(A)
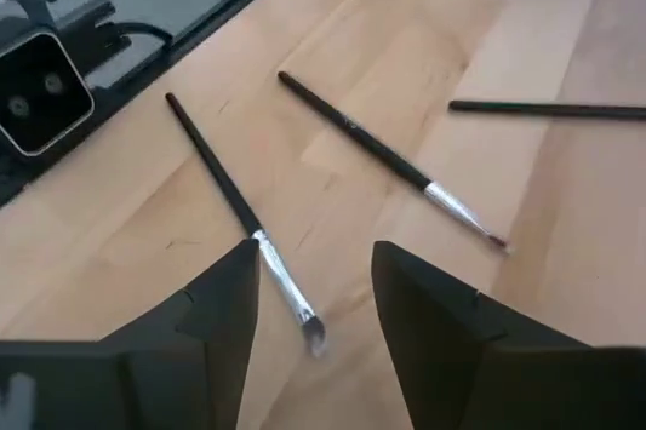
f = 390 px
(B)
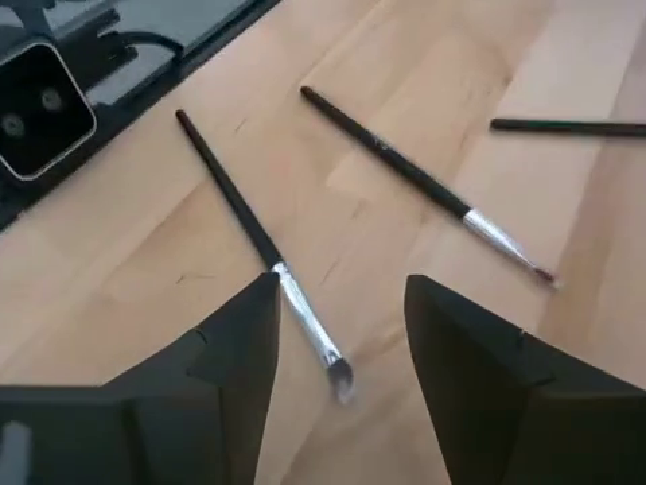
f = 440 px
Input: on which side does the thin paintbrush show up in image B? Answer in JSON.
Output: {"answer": "right"}
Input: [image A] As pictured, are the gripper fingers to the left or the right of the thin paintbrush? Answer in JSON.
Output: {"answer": "left"}
